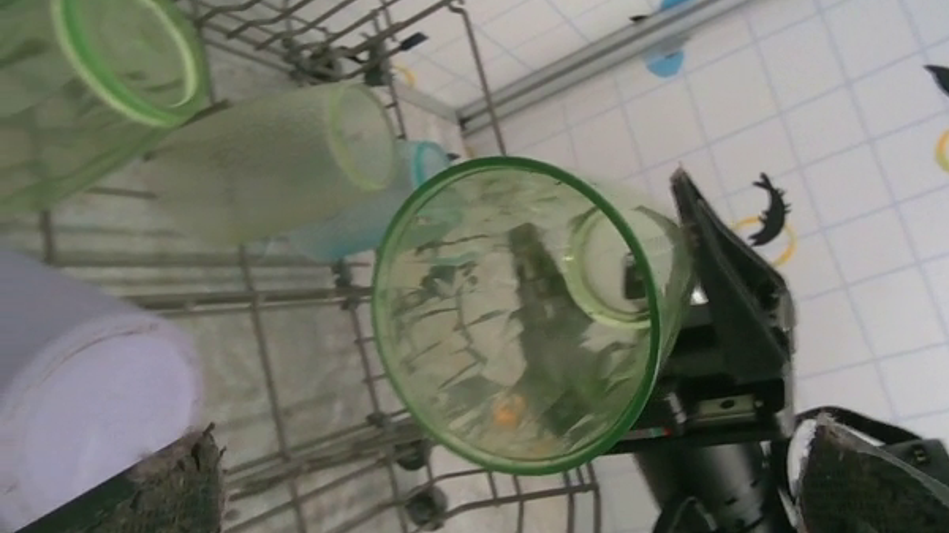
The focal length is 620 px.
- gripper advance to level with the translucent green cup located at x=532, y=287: 3.9 inches
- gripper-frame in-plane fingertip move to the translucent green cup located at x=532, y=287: right 0.3 inches, down 1.0 inches
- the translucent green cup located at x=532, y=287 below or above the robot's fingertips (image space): above
